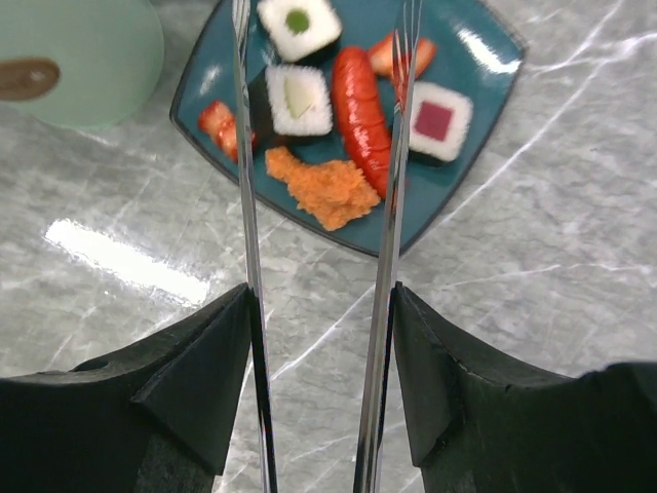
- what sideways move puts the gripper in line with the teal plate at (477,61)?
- Laterally, the teal plate lies away from the gripper tips by 9.7 centimeters to the right.
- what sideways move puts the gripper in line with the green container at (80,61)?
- Laterally, the green container lies away from the gripper tips by 11.3 centimeters to the left.
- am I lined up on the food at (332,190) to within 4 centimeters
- yes
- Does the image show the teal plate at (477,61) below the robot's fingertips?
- No.
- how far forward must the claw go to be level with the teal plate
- Only counting the approach direction, the teal plate is forward of the fingertip plane by 17.9 centimeters.
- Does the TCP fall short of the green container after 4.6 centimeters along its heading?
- yes
